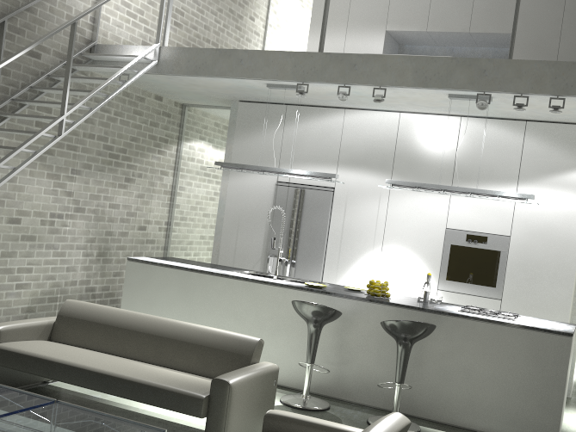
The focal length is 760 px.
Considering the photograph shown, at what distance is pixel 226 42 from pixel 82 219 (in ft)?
13.6

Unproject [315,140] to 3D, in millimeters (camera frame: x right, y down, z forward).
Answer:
(332, -912, 9285)

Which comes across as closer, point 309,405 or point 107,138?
point 309,405

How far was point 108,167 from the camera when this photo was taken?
933 centimetres

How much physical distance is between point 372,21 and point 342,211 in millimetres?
3603

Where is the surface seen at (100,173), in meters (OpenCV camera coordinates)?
(-2.27, -0.52, 9.19)

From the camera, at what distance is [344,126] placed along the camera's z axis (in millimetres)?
9148

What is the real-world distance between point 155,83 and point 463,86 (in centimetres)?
381

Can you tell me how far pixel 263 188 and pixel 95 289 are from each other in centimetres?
244

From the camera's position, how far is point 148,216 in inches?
405

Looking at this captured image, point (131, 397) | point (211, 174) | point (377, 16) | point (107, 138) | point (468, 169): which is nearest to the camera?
point (131, 397)

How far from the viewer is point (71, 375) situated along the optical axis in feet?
17.3

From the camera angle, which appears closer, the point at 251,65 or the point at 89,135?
the point at 251,65

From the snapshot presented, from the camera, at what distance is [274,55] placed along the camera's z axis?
789 cm

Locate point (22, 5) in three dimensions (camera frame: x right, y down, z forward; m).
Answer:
(-2.67, -2.12, 7.66)

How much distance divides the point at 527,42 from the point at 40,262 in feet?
22.8

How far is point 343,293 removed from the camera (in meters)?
7.12

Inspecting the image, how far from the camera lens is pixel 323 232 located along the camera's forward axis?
9144 millimetres

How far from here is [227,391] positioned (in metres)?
4.90

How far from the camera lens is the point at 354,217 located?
29.7 feet

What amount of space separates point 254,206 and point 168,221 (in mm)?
1771

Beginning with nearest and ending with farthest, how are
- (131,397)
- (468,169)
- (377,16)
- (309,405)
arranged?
(131,397) → (309,405) → (468,169) → (377,16)

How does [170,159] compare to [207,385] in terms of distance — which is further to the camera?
[170,159]
